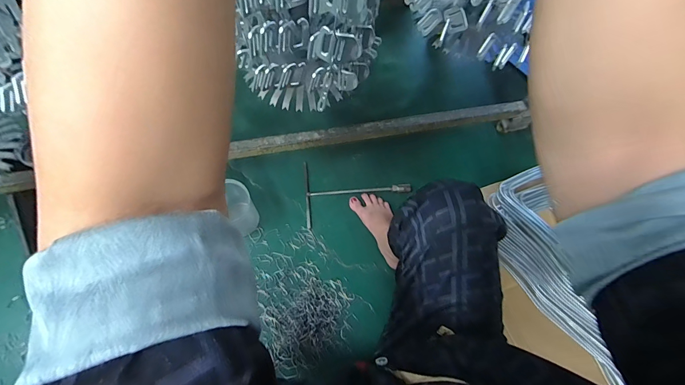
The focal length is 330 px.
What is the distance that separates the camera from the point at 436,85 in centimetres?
106.1

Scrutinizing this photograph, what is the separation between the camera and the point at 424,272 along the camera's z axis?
0.458 metres

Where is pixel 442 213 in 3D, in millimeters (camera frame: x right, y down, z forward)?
(131, 28, 436)

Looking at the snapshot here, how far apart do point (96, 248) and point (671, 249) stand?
25.7 centimetres

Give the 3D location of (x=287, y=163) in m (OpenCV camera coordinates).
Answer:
(-0.157, -0.084, 0.944)

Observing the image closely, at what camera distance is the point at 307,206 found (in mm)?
885

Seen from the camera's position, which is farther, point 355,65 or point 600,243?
point 355,65

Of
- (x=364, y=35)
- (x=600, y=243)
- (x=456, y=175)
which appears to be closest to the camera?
(x=600, y=243)

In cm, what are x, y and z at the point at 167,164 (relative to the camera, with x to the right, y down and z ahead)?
(-7.3, -1.2, 13.8)

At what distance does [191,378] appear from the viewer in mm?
116

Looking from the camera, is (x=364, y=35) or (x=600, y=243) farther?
(x=364, y=35)

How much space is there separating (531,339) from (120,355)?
88.7cm

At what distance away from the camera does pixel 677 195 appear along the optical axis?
0.169 m

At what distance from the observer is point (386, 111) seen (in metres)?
1.069

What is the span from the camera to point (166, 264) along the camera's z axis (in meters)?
0.129

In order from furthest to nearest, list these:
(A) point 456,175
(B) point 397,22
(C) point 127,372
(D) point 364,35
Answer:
(B) point 397,22 → (A) point 456,175 → (D) point 364,35 → (C) point 127,372

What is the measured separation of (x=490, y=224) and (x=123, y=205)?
0.420 metres

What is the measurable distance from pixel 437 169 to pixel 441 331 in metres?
0.580

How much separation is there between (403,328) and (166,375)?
0.420 m

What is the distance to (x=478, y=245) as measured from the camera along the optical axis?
1.415 feet

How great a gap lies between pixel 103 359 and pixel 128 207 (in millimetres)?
57

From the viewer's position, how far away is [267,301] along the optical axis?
2.565 feet

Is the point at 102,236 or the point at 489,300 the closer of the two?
the point at 102,236
